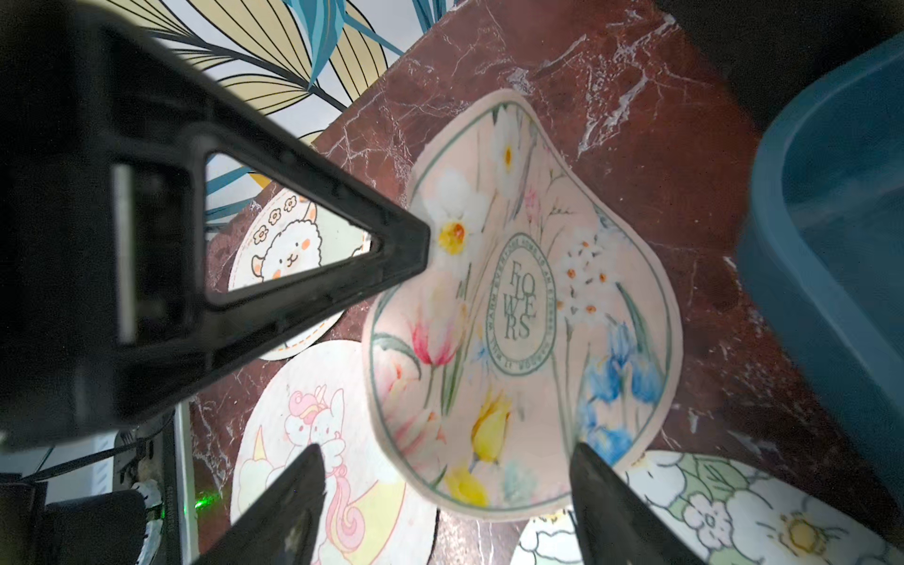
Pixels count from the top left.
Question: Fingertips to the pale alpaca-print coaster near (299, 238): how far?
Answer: 272 mm

